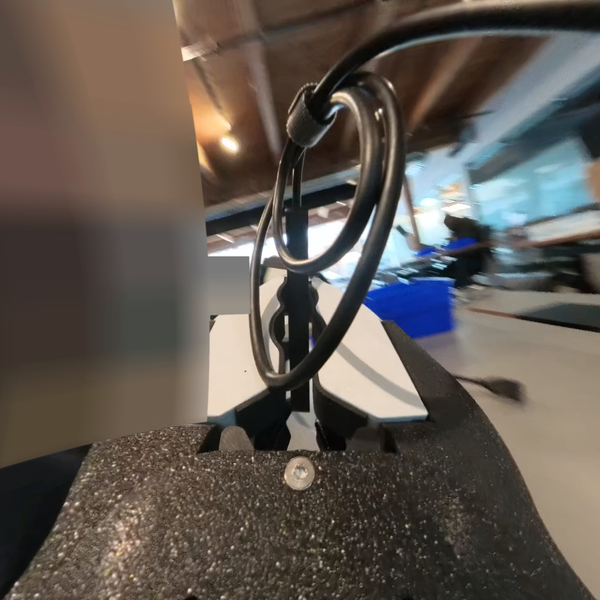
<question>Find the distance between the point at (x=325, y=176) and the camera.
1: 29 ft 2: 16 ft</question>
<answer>2</answer>
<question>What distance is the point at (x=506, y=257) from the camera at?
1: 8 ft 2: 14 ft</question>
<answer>2</answer>
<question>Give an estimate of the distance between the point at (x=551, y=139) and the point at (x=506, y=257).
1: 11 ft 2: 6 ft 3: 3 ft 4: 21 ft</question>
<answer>2</answer>
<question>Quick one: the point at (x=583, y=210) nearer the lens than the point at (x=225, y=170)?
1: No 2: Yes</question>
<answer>2</answer>
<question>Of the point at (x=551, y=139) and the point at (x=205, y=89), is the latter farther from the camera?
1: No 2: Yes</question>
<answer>1</answer>
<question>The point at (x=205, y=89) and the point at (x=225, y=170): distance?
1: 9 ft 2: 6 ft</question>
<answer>2</answer>
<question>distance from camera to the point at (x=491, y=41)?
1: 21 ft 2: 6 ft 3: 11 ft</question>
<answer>3</answer>
